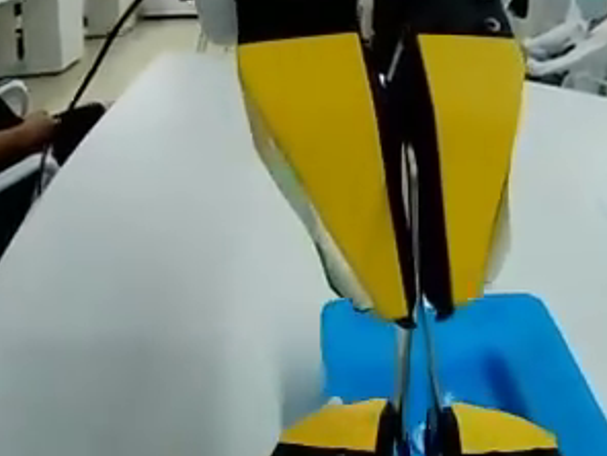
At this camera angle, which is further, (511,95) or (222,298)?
(222,298)

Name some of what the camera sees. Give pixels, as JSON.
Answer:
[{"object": "tweezers", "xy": [417, 399]}]

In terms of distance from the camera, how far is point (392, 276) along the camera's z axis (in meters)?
0.064

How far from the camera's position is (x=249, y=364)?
0.787 ft

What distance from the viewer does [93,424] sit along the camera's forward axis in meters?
0.200

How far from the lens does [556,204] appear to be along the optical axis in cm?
38.5

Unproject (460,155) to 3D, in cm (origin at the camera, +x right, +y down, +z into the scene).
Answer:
(2.5, -1.2, 6.6)

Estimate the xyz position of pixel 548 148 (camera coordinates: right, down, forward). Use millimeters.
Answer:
(315, -104, 493)

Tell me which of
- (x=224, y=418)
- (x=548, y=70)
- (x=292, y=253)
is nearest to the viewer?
(x=224, y=418)

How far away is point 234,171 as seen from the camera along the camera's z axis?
15.90 inches

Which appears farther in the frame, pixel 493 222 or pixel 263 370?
pixel 263 370

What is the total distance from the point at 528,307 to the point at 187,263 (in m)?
0.226

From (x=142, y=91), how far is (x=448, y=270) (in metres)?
0.595

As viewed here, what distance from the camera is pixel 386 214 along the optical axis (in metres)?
0.065

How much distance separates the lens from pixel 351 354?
218 mm

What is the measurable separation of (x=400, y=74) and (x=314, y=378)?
0.636 ft

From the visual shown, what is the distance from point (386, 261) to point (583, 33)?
2351mm

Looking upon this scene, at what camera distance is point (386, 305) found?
6.4cm
